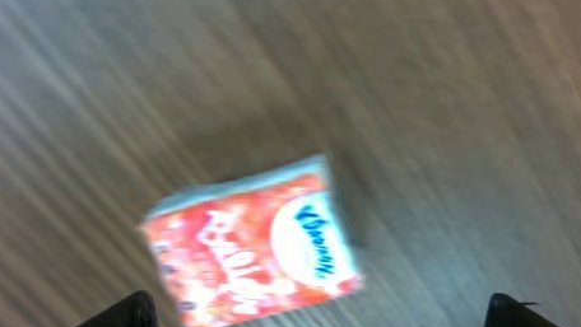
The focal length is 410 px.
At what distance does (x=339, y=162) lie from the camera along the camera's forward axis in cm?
16.8

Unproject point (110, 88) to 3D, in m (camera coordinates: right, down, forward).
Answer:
(-0.070, -0.029, 0.166)

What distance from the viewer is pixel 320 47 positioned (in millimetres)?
155

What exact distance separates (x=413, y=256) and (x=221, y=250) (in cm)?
8.4

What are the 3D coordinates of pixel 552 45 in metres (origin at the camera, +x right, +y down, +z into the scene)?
(0.099, -0.045, 0.148)

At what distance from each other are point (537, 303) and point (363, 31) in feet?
0.474

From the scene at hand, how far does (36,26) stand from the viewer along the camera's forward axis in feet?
0.530

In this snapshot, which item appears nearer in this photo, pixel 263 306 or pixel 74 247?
pixel 263 306

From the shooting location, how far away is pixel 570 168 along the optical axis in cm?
16.1

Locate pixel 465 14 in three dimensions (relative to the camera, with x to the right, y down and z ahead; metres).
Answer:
(0.065, -0.055, 0.148)

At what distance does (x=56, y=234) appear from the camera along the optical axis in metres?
0.188

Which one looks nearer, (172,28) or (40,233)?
(172,28)

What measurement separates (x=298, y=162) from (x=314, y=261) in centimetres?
4.2

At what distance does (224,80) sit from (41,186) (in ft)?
0.301

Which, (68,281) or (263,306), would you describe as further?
(68,281)

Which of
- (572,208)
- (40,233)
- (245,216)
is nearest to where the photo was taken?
(245,216)

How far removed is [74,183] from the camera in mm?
180

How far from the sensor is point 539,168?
0.162 m

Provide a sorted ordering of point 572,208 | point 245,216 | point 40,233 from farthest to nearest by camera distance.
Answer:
point 40,233
point 572,208
point 245,216

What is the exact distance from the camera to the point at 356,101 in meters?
0.160

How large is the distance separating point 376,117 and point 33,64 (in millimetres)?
135

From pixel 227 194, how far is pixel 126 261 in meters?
0.072

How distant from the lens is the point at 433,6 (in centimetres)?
14.8
